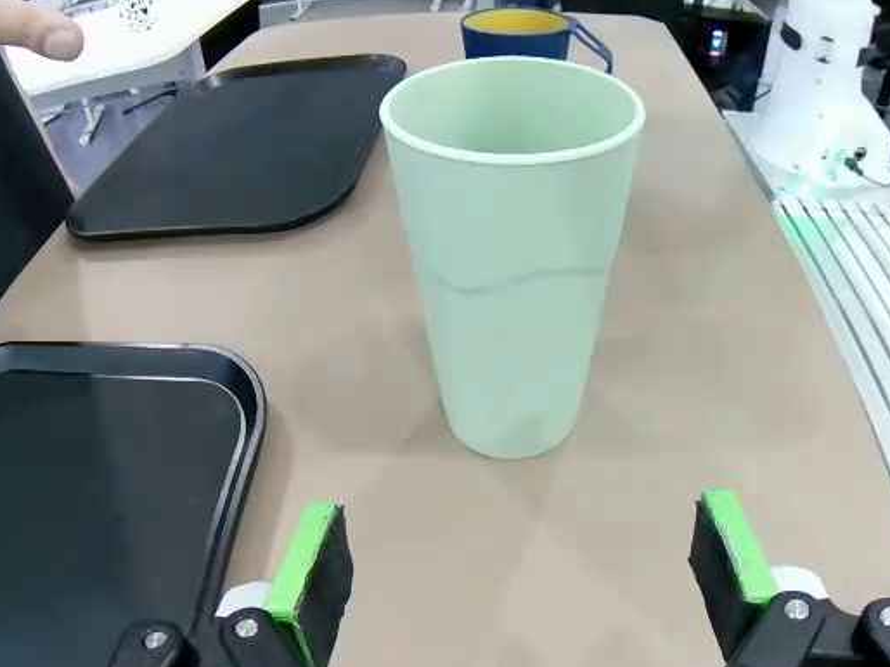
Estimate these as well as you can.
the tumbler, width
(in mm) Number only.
75
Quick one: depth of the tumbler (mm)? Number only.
196
